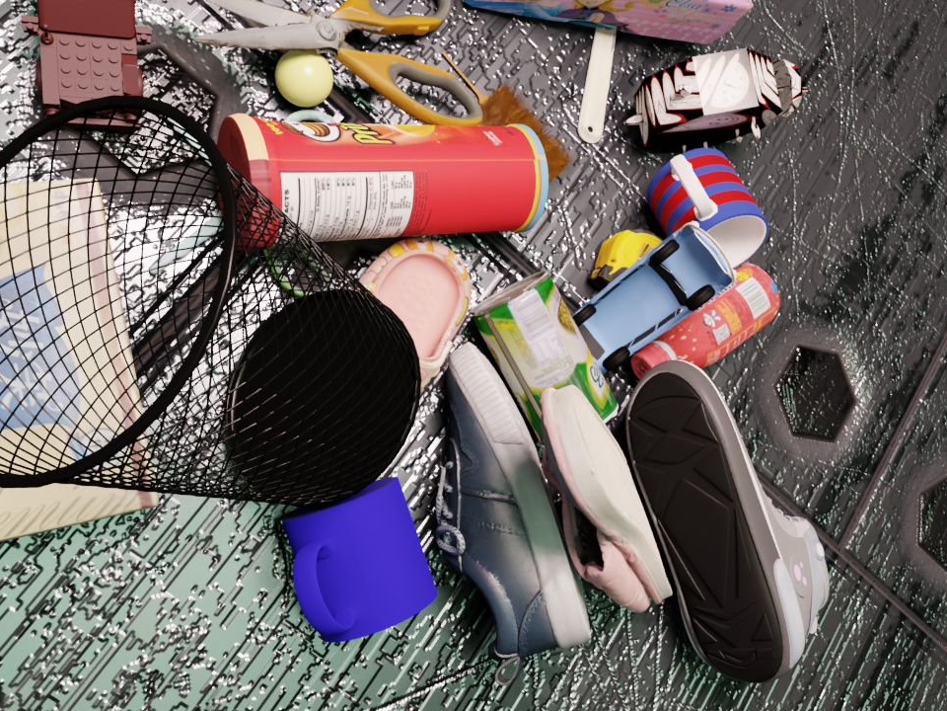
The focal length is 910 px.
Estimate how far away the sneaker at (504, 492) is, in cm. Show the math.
Opposite edges: (452, 352), (549, 650)
Real span parallel to the image plane ≈ 22.4 cm
Span in pixels = √((549 - 452)² + (650 - 352)²) = 313 px
Distance = focal length · real span / span in pixels = 910 · 22.4 / 313 = 65.1 cm
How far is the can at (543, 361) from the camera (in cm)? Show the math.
Opposite edges: (529, 275), (606, 421)
Real span parallel to the image plane ≈ 12.4 cm
Span in pixels = √((606 - 529)² + (421 - 275)²) = 165 px
Distance = focal length · real span / span in pixels = 910 · 12.4 / 165 = 68.4 cm
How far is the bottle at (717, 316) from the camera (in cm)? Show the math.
Opposite edges: (635, 377), (764, 270)
Real span parallel to the image plane ≈ 14.0 cm
Span in pixels = √((764 - 635)² + (377 - 270)²) = 168 px
Distance = focal length · real span / span in pixels = 910 · 14.0 / 168 = 75.8 cm
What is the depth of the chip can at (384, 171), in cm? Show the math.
Opposite edges: (221, 154), (549, 167)
Real span parallel to the image plane ≈ 22.8 cm
Span in pixels = √((549 - 221)² + (167 - 154)²) = 328 px
Distance = focal length · real span / span in pixels = 910 · 22.8 / 328 = 63.3 cm
